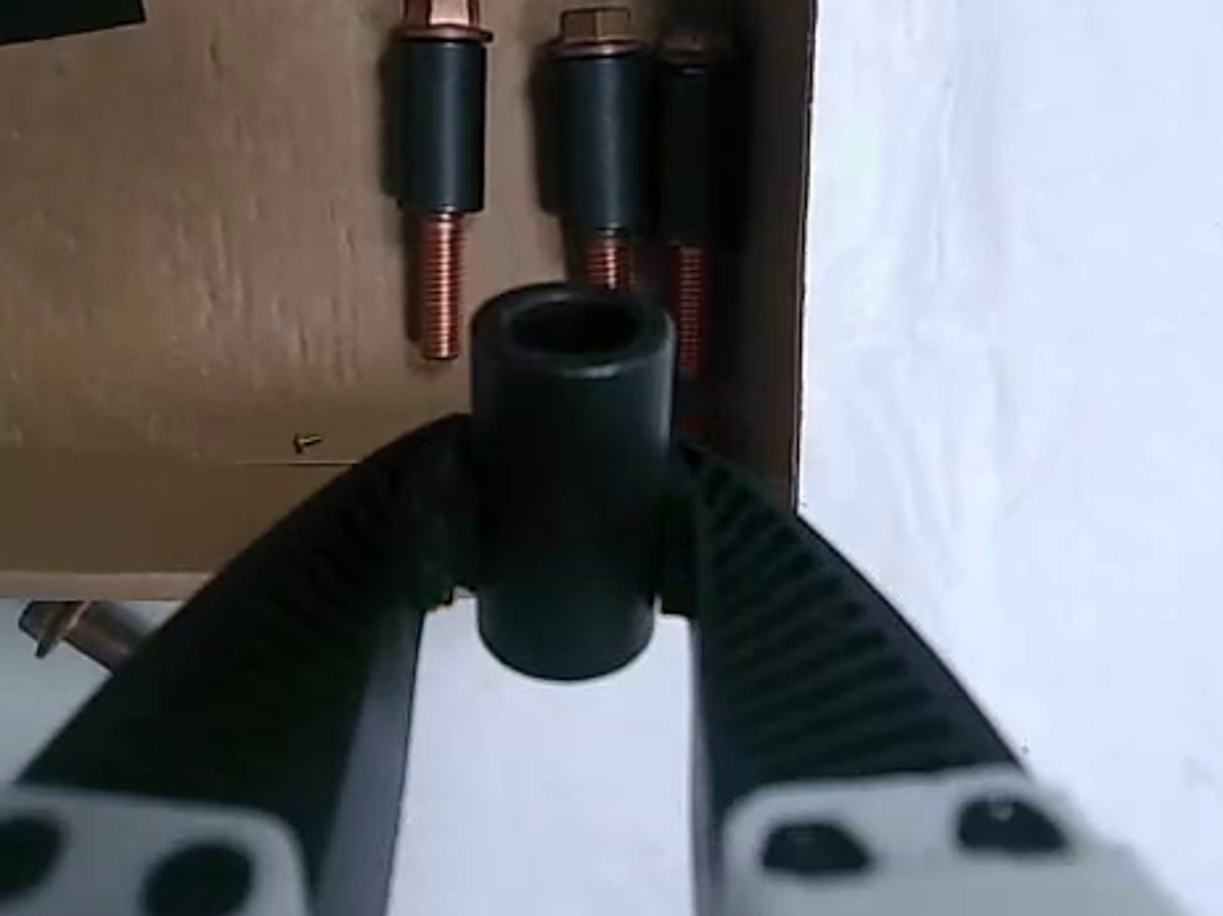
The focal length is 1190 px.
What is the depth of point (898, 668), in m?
0.097
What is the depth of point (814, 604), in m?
0.107
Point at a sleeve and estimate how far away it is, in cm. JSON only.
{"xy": [570, 366], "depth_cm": 12.0}
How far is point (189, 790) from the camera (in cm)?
8.0
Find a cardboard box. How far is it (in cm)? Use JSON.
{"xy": [136, 525], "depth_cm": 21.5}
